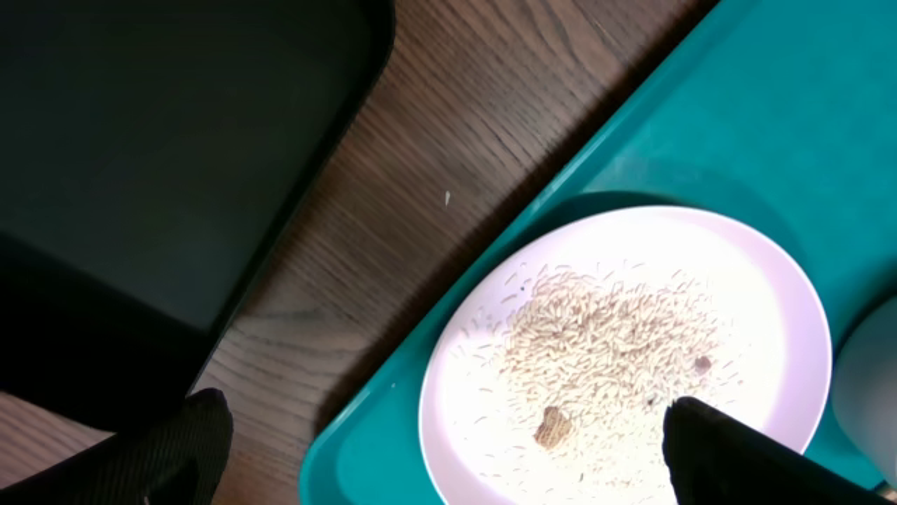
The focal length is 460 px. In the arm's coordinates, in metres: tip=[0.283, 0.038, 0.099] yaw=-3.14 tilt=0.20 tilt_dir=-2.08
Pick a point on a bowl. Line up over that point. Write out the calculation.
Bowl: at (667, 237)
Where the gripper would land: (423, 261)
Offset right in the image: about 0.104 m
Offset up in the image: about 0.013 m
Image right, in the arm's axes = (cos(yaw), sin(yaw)) = (cos(-3.14), sin(-3.14)) = (-1.000, -0.002)
Image up, in the arm's axes = (-sin(yaw), cos(yaw)) = (0.002, -1.000)
Move = offset right * image right + offset up * image up = 0.104 * (-1.000, -0.002) + 0.013 * (0.002, -1.000) = (-0.104, -0.013) m
Goal = tip + move = (0.283, 0.038) + (-0.104, -0.013) = (0.179, 0.025) m
Length of the move = sqrt((-0.104)^2 + (-0.013)^2) = 0.105 m
Lined up already (within 0.02 m)? 0.105 >= 0.02, so no
